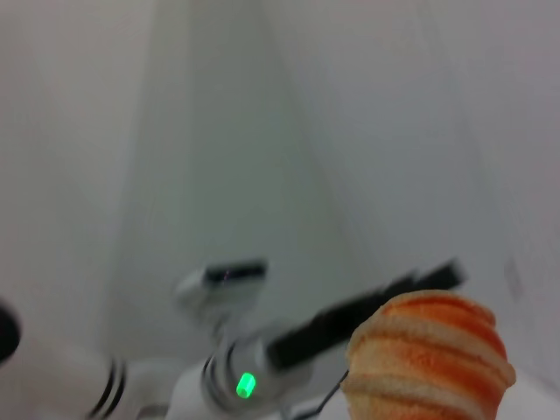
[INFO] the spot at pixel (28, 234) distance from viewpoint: 0.833 m
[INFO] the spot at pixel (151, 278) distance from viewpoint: 0.902 m
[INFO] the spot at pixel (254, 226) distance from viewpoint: 0.951 m
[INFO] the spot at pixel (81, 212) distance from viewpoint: 0.854 m
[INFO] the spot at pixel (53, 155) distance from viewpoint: 0.831 m
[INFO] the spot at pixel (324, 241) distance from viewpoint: 0.999 m
